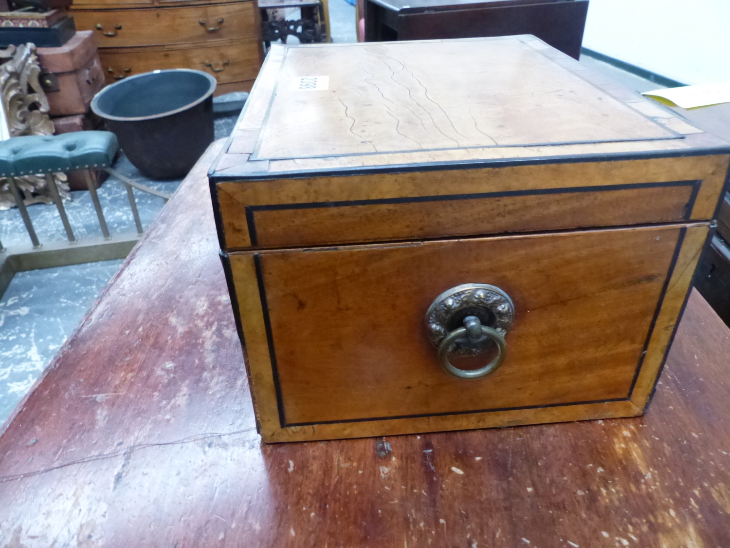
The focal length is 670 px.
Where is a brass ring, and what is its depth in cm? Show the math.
Location: (475, 371)
Endpoints: (439, 357), (506, 349)
Size in pixels = √((506 - 439)² + (357 - 349)²) = 67 px
Physical size ≈ 3.8 cm
Distance = focal length × physical size / size in pixels = 670 × 3.8 / 67 = 38.0 cm
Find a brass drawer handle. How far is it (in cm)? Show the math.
Location: (470, 326)
Endpoints: (449, 373), (488, 285)
Size in pixels = √((488 - 449)² + (373 - 285)²) = 96 px
Physical size ≈ 5.4 cm
Distance = focal length × physical size / size in pixels = 670 × 5.4 / 96 = 37.7 cm
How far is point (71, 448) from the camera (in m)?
0.422
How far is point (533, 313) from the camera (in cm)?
38.9
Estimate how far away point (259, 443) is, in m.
0.425
